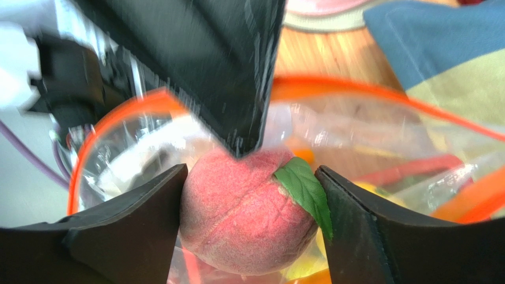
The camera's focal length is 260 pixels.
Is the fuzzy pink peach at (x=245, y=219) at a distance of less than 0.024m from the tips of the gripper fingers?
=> nope
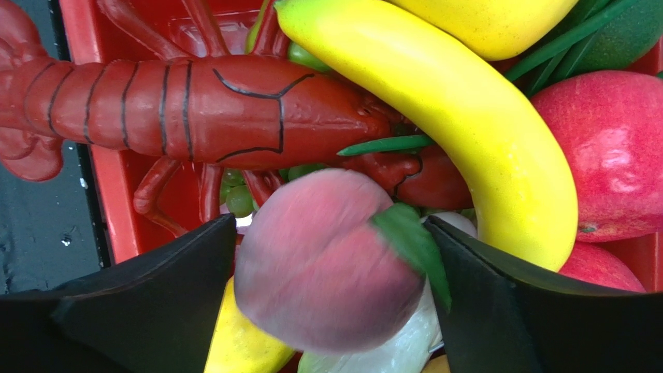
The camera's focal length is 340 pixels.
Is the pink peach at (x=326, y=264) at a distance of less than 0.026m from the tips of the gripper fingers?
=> nope
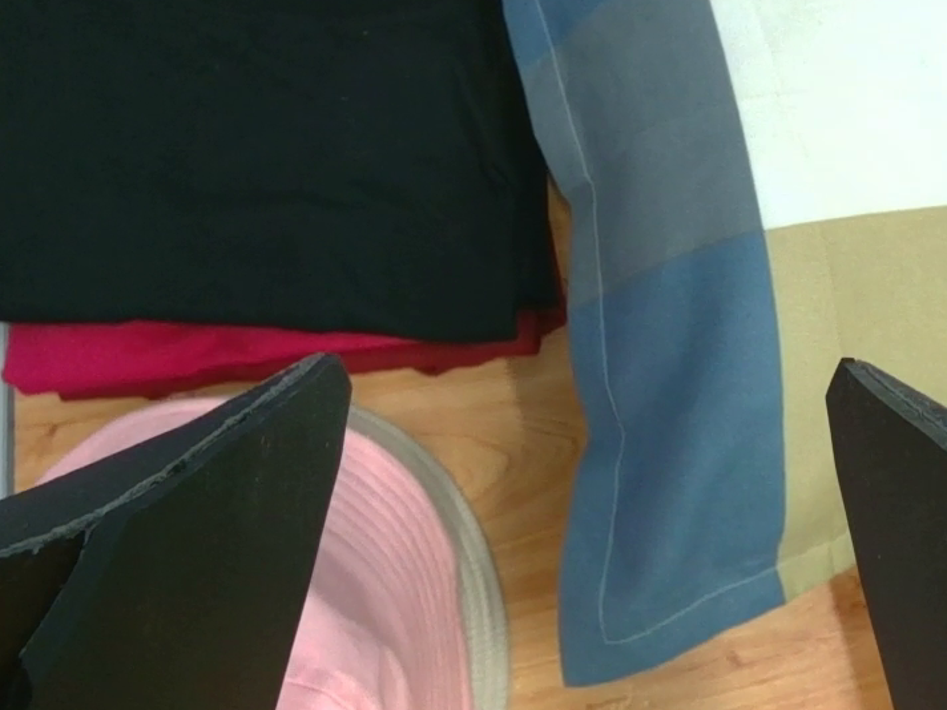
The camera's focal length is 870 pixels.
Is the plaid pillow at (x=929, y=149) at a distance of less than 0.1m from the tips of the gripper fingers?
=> nope
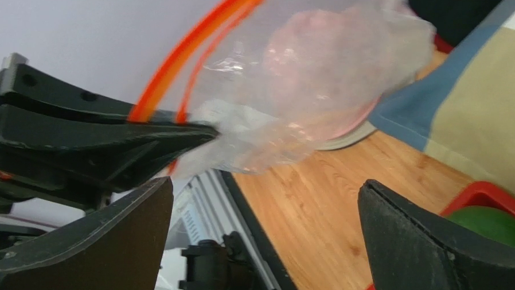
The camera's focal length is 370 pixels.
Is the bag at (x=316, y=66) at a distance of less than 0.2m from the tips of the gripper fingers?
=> yep
